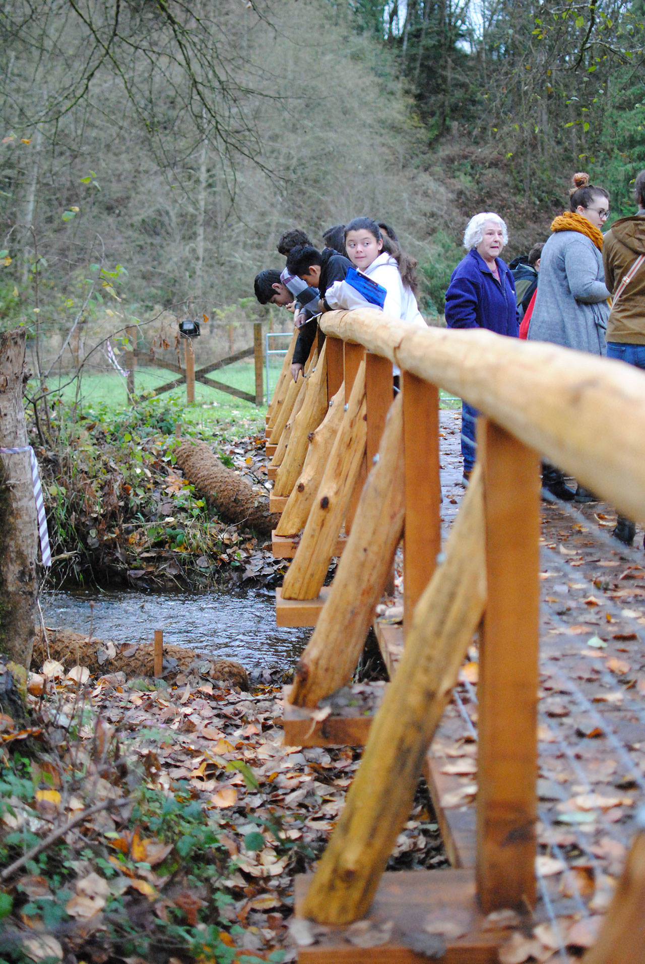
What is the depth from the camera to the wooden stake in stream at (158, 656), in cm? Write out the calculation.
Edges: (158, 629), (158, 677)
Physical size across the view: about 27.6 cm
Size in pixels = 677 - 629 = 48 px
Focal length: about 890 px
Distance = focal length * physical size / size in pixels = 890 * 27.6 / 48 = 511.8 cm
